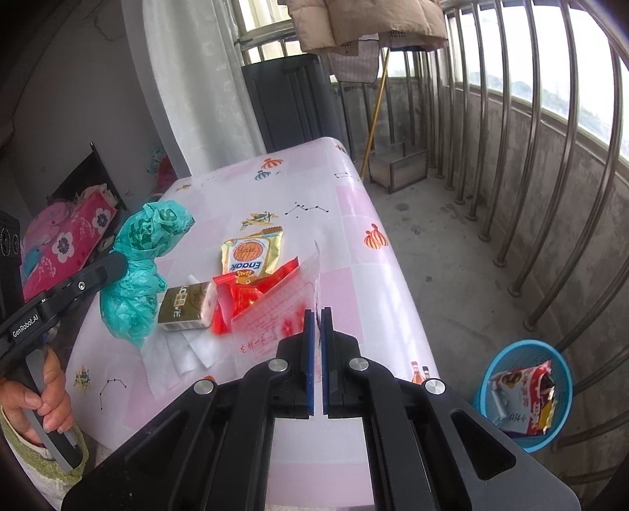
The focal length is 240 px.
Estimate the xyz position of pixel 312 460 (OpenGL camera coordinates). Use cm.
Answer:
(-0.6, -15.2, -13.4)

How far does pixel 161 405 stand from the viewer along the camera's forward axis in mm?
178

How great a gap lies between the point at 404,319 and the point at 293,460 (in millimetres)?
160

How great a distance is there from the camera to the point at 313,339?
92 mm

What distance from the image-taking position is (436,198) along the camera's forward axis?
1.09 m

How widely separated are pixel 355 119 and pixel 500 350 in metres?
1.47

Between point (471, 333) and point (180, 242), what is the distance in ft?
2.56

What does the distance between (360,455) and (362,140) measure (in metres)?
1.65

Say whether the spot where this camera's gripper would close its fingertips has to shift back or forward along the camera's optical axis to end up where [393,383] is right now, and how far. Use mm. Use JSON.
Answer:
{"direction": "back", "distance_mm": 64}

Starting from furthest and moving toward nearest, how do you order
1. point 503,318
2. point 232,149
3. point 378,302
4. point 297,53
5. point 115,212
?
point 115,212
point 297,53
point 232,149
point 503,318
point 378,302

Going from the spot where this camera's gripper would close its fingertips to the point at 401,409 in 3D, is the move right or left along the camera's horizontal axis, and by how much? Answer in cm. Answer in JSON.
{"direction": "right", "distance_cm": 2.1}

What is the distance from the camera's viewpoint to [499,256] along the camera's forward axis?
2.364ft

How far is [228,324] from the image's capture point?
23.3 cm

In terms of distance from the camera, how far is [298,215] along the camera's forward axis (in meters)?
0.36

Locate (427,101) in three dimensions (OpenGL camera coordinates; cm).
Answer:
(63.0, 93.3, -110.6)

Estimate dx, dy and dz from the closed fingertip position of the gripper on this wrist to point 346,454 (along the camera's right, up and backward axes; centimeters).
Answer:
(1.8, -10.8, -0.4)

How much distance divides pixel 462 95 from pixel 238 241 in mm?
1108

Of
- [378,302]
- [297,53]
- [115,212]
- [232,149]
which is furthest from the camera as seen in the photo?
[115,212]

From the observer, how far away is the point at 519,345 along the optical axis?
0.35m

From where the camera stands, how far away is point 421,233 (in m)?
0.94

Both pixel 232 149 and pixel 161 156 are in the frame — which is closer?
pixel 232 149

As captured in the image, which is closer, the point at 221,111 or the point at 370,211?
the point at 370,211

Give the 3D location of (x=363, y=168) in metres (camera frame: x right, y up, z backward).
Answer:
(0.236, 0.502, -1.271)

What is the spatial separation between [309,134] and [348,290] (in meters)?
0.90

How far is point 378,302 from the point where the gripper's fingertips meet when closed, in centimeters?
11.3

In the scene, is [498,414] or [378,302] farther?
[498,414]

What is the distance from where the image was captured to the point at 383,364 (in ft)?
0.60
